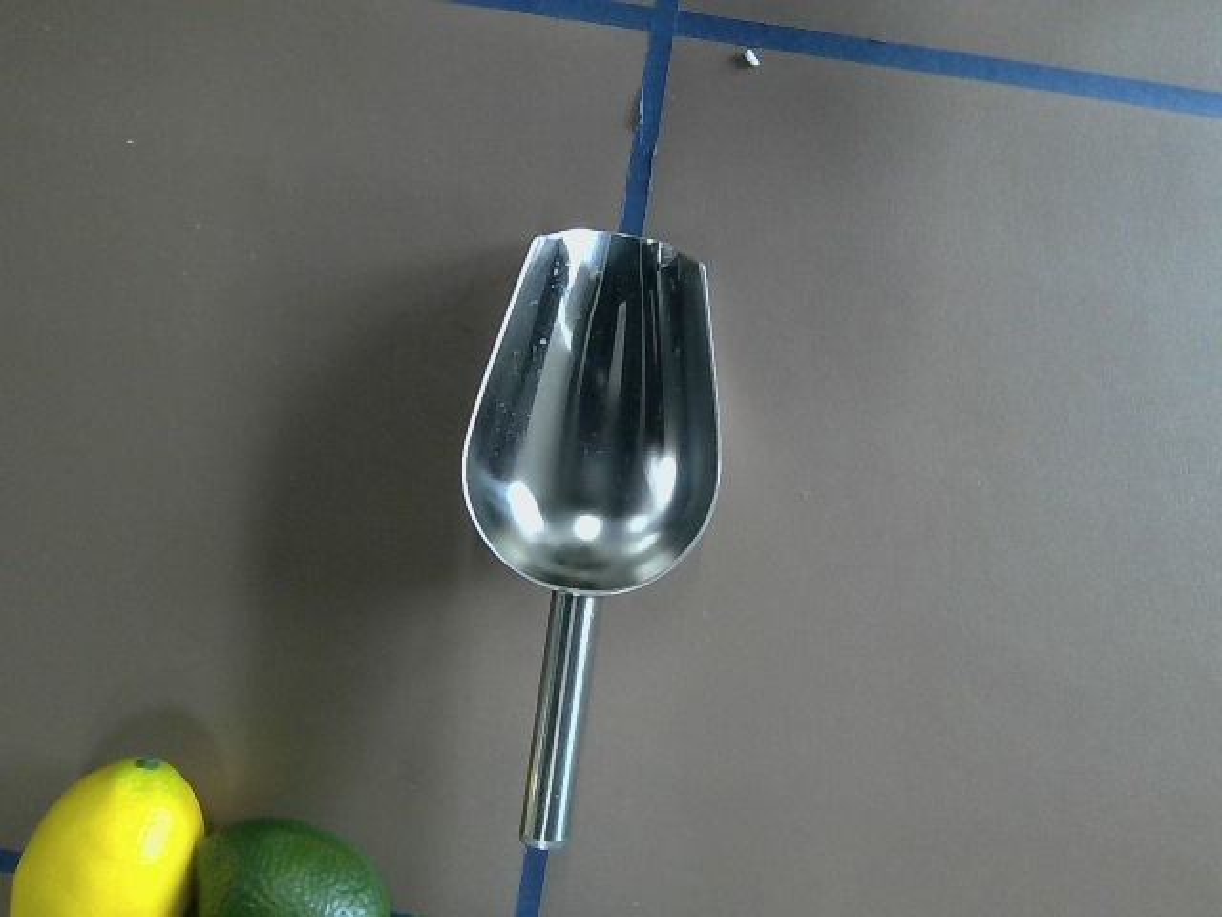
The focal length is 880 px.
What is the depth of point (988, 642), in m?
0.38
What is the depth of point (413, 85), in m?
0.37
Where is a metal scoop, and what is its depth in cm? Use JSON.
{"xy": [592, 453], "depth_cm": 34.6}
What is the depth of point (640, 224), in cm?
37.5
